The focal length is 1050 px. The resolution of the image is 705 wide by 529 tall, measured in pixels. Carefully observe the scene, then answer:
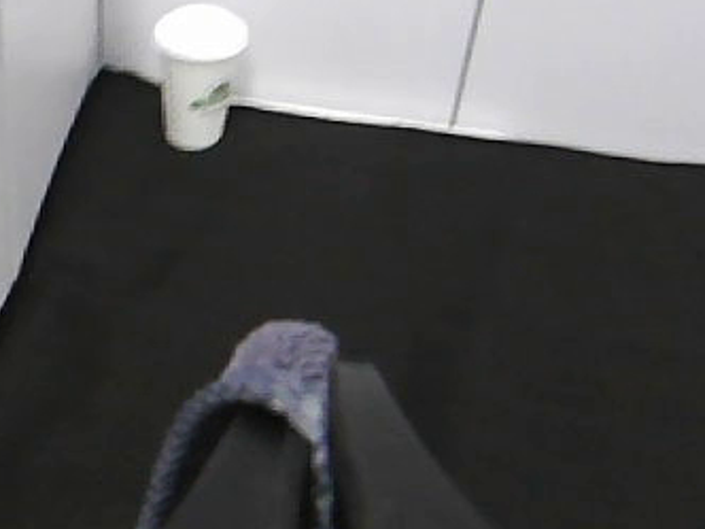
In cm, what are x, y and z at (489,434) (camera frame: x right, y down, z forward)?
(10.4, 12.8, 82.3)

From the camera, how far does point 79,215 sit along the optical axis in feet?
3.15

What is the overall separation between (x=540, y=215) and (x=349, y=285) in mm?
235

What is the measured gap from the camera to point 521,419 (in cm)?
83.9

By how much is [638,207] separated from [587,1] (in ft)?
0.71

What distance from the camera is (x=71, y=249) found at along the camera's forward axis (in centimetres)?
92.1

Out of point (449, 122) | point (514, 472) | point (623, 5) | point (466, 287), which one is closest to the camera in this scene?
point (514, 472)

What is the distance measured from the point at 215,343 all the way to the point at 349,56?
39.7 centimetres

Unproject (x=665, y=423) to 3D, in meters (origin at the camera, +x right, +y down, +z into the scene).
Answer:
(0.245, 0.123, 0.856)

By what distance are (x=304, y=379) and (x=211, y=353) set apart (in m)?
0.75

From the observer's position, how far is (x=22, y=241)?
35.18 inches

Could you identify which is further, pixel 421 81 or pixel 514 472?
pixel 421 81

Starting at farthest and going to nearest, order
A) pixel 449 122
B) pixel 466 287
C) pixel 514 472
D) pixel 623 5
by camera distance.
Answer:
1. pixel 449 122
2. pixel 623 5
3. pixel 466 287
4. pixel 514 472

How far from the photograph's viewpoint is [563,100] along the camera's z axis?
1.12 m

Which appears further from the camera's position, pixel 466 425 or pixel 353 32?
pixel 353 32

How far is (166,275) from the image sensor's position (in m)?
0.91

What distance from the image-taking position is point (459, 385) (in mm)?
859

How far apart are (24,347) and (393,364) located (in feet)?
0.97

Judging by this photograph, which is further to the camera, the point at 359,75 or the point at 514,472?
the point at 359,75

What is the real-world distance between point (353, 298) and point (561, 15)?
38.0 cm

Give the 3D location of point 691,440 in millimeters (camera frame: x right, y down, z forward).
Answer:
(261, 134, 845)

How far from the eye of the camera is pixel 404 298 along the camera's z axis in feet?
3.06

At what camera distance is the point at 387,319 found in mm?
908
